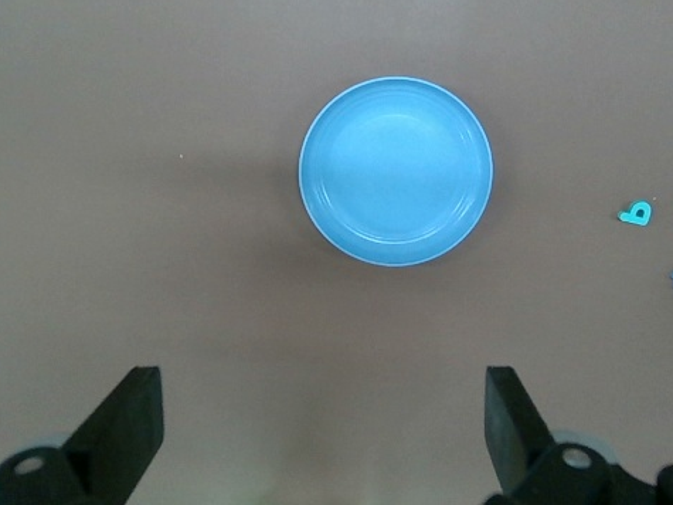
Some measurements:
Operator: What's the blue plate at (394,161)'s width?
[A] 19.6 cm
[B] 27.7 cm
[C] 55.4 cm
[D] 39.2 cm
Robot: [A] 19.6 cm
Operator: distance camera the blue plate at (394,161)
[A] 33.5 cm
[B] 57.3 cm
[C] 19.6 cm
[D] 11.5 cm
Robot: [B] 57.3 cm
